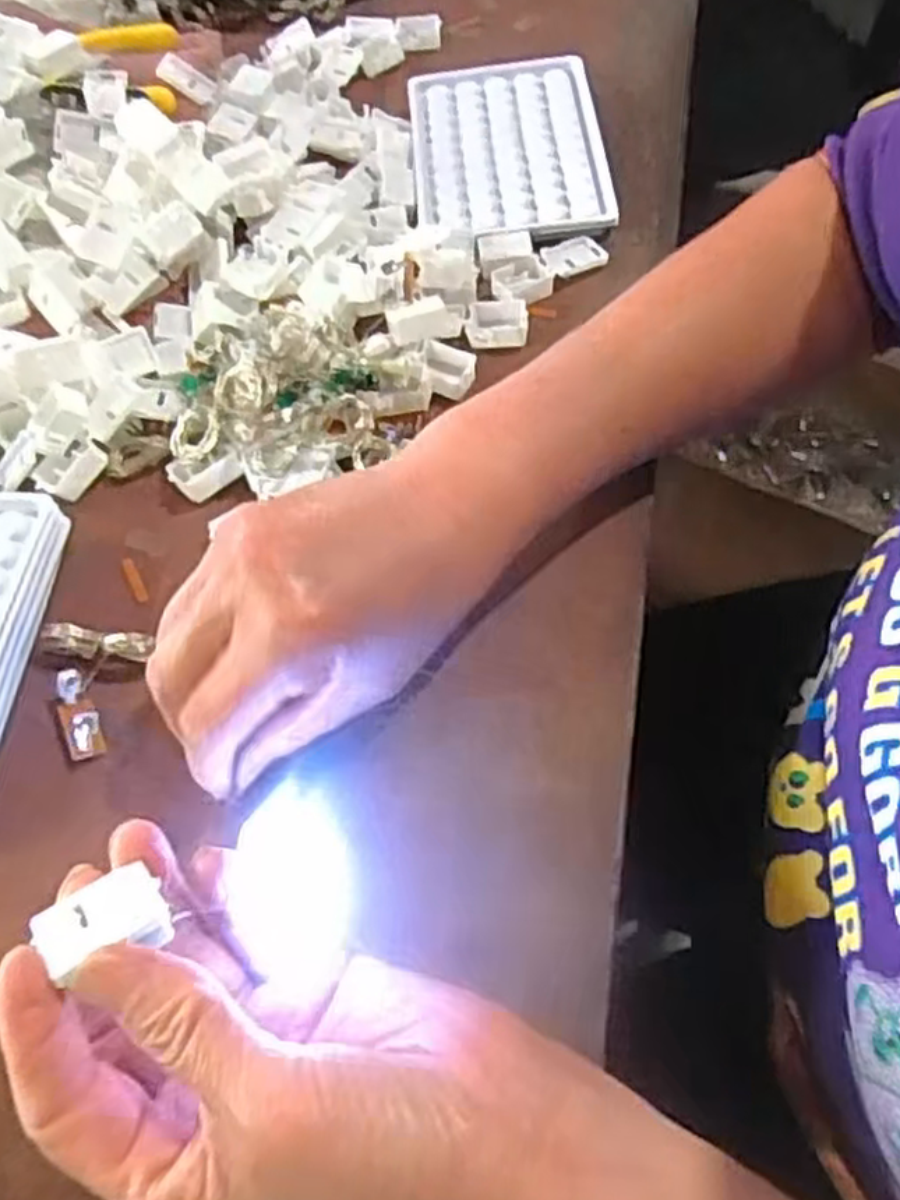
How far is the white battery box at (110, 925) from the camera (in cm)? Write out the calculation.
Edge pixels: (30, 947), (167, 894)
Real size ~ 3.5 cm
Apparent size = sqrt((167 - 30)**2 + (947 - 894)**2) = 147 px
Focal length ~ 960 px
Distance = focal length * real size / apparent size = 960 * 3.5 / 147 = 22.9 cm
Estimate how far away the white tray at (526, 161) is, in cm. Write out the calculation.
Edge pixels: (412, 155), (608, 156)
Real size ~ 9.9 cm
Apparent size = sqrt((608 - 412)**2 + (156 - 155)**2) = 196 px
Distance = focal length * real size / apparent size = 960 * 9.9 / 196 = 48.5 cm
